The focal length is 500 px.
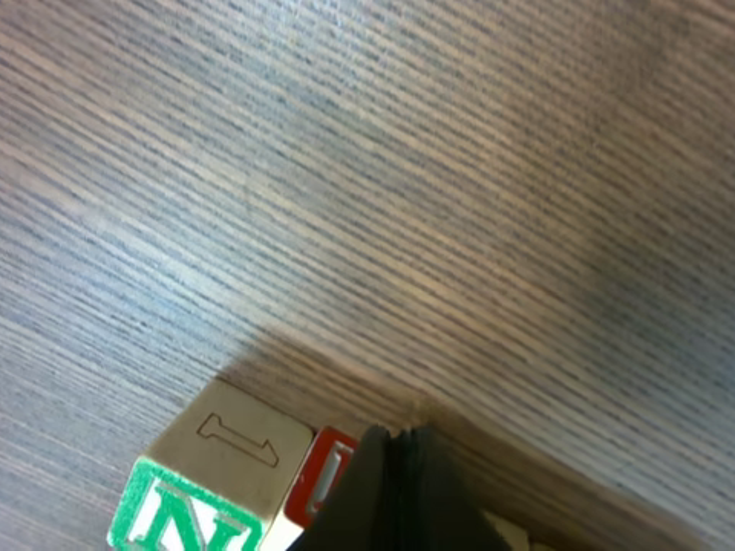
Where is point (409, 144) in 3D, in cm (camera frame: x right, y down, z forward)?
(0.9, -2.6, 9.9)

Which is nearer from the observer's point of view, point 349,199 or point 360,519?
point 360,519

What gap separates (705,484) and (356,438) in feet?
0.273

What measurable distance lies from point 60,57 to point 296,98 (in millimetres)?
52

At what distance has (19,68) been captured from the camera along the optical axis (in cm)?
11.2

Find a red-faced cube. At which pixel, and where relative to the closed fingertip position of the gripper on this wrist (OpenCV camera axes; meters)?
(323, 466), offset (-0.016, 0.010, 0.020)

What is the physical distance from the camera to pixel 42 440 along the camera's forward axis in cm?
15.1

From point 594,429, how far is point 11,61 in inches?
6.01

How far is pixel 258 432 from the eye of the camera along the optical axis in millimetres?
118

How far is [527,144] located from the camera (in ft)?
0.306

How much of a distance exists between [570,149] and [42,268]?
0.127 m

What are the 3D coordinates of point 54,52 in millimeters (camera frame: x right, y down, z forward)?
(-66, -47, 109)

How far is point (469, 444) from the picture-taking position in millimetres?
119

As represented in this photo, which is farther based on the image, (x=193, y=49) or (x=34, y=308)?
(x=34, y=308)

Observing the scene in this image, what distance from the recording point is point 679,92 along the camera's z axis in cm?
8.4

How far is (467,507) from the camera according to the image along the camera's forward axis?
0.062 metres

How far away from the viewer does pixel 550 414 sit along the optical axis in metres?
0.112
